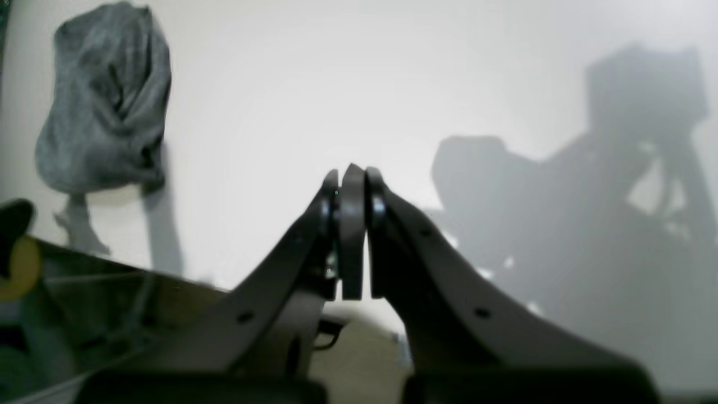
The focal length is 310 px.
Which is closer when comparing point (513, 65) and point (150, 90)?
point (513, 65)

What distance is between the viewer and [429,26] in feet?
0.693

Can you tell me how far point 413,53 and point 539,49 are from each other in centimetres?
7.8

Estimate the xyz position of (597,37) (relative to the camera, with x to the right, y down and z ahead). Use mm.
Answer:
(135, -94, 172)

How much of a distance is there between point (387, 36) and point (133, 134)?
26.8 centimetres

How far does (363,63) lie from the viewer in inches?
9.00

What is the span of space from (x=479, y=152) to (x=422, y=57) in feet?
0.254

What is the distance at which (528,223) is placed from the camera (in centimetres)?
19.2

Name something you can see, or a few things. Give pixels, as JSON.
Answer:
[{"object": "bunched grey mass", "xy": [104, 97]}]

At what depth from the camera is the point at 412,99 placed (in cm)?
21.6

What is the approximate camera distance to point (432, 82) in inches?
8.33

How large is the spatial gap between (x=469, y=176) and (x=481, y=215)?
27mm

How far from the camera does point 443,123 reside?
0.209m

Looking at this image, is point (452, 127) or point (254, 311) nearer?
point (254, 311)

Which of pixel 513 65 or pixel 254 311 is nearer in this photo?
pixel 254 311

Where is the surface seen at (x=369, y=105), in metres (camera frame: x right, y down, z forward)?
(0.007, -0.072, 0.228)

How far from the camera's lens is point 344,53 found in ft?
0.767

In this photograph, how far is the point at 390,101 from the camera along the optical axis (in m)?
0.222
